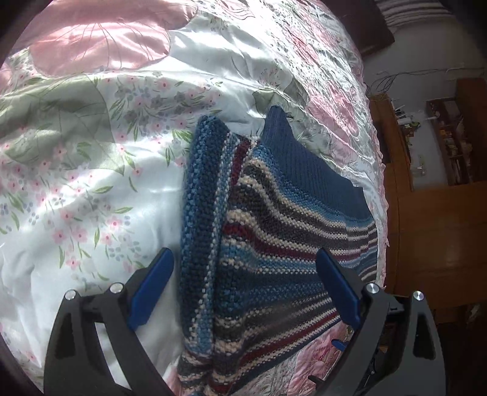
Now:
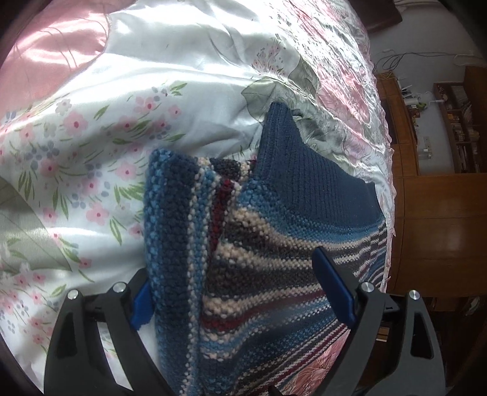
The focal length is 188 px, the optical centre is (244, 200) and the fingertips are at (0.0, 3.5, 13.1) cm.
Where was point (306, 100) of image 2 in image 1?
[296, 107]
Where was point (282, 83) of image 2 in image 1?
[278, 93]
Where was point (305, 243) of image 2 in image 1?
[298, 207]
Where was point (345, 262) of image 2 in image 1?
[334, 239]
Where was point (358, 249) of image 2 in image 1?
[346, 232]
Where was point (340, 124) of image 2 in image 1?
[325, 129]
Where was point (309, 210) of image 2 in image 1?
[300, 183]
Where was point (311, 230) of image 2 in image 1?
[302, 198]
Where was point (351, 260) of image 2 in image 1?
[340, 238]
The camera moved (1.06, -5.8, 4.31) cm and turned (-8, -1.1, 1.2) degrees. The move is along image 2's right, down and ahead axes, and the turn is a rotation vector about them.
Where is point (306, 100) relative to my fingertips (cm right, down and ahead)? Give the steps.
In image 1: (296, 107)
Lens distortion: too large to triangulate
Depth ≈ 15.4 cm
Right of the camera ≈ 5.9 cm
Down from the camera ≈ -9.5 cm
Offset = (right, down, depth) - fingertips = (5.9, -9.5, 15.4) - (0.0, 3.5, 13.1) = (5.9, -13.0, 2.3) cm
Would closing now pinch that exact spot? no
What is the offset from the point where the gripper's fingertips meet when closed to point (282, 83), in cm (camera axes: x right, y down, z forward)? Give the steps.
In image 1: (278, 93)
Lens distortion: too large to triangulate
Depth ≈ 13.6 cm
Right of the camera ≈ 3.3 cm
Down from the camera ≈ -10.1 cm
Offset = (right, down, depth) - fingertips = (3.3, -10.1, 13.6) - (0.0, 3.5, 13.1) = (3.3, -13.6, 0.5) cm
Would closing now pinch that exact spot? no
